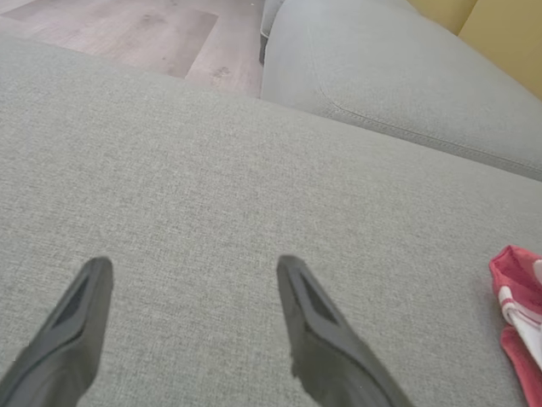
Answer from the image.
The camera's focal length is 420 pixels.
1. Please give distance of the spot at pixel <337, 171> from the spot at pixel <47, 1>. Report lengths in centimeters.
186 cm or so.
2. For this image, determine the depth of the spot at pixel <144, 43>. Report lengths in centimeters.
That's 160 cm.
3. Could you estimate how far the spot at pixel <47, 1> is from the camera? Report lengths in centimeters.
About 168 cm.
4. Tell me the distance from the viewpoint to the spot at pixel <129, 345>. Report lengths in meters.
0.17 m from the camera.
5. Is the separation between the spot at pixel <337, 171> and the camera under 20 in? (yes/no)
yes
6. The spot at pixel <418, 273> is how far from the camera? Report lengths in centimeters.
27 cm.
